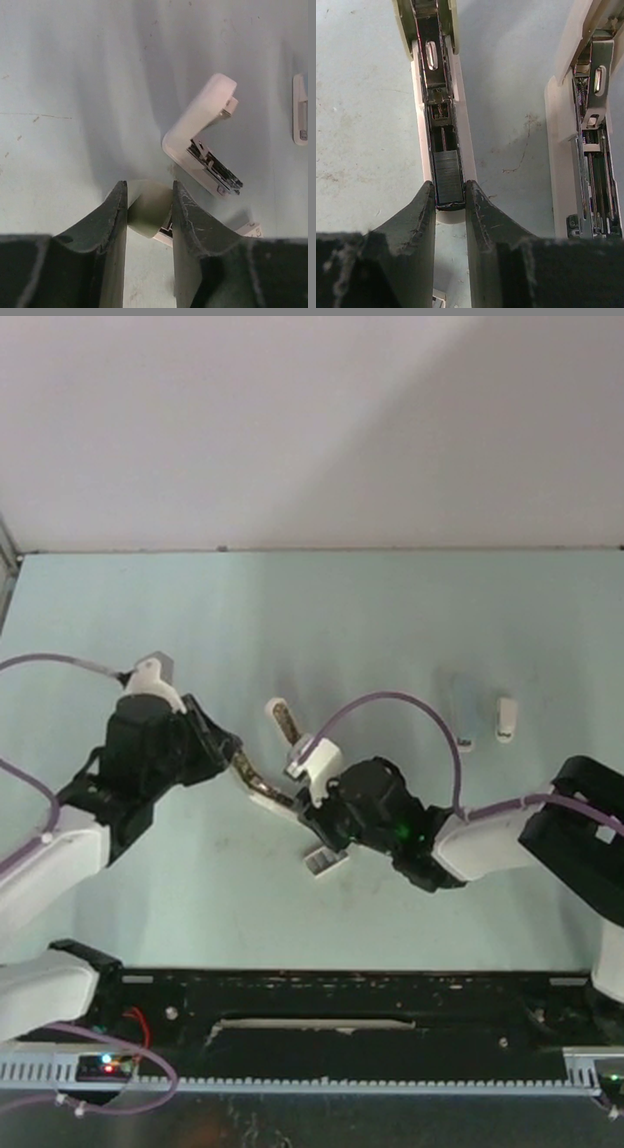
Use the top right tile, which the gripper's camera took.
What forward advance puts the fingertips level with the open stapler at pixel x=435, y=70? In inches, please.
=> 1.4 in
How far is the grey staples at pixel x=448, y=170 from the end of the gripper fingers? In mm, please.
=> 15 mm
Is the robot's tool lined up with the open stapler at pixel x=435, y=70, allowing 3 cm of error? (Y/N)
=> N
